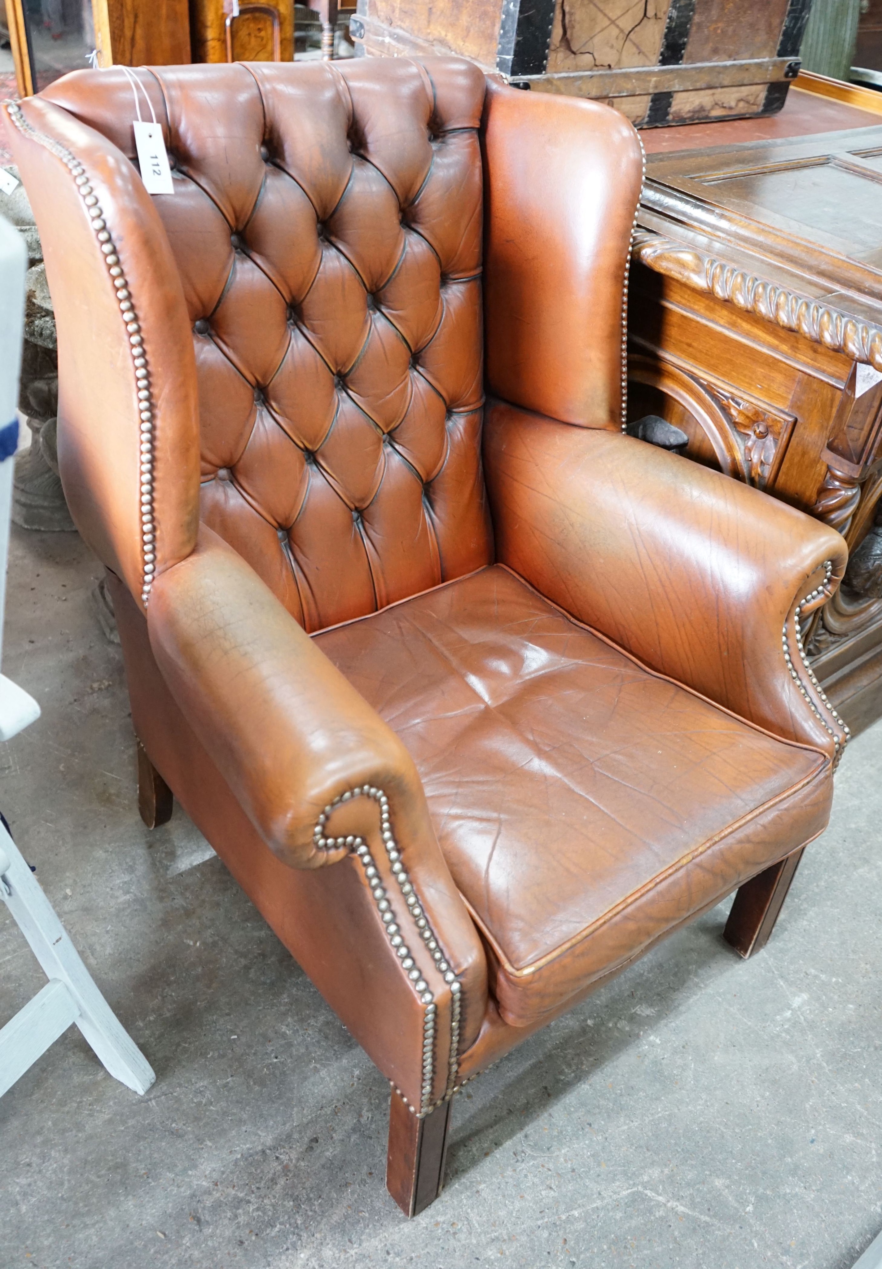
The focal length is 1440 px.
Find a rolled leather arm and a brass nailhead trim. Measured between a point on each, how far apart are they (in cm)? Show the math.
Rolled leather arm: at (668, 562), depth ≈ 150.6 cm
Brass nailhead trim: at (401, 942), depth ≈ 119.5 cm
Offset across the image ≈ 42.7 cm
Depth offset = 150.6 − 119.5 = 31.1 cm
Distance = √(offset across the image² + depth offset²) = √(42.7² + 31.1²) = 52.8 cm
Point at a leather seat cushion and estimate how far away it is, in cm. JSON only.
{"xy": [571, 779], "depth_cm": 138.6}
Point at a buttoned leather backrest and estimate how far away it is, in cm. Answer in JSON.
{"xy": [329, 312], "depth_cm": 149.4}
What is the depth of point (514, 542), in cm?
168.2
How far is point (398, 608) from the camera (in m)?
1.63
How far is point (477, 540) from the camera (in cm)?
169.6
